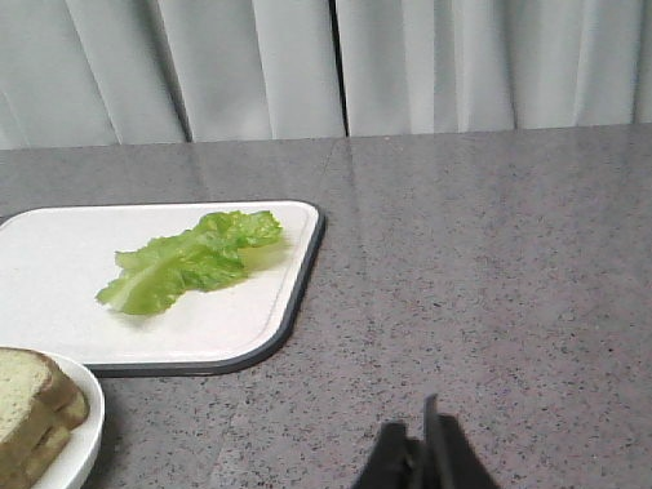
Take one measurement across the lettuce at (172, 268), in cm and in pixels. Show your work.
Physical size: about 15.0 cm
Endpoints: (99, 300), (280, 224)
Size in pixels = sqrt((280 - 99)^2 + (300 - 224)^2) = 196 px
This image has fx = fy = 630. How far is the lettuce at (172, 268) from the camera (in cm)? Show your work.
Depth = focal length * physical size / size in pixels = 630 * 15.0 / 196 = 48.2 cm
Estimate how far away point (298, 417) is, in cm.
38.1
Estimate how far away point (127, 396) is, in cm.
40.7
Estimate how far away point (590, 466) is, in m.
0.339
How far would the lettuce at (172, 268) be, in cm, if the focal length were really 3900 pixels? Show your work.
Depth = focal length * physical size / size in pixels = 3900 * 15.0 / 196 = 298.5 cm
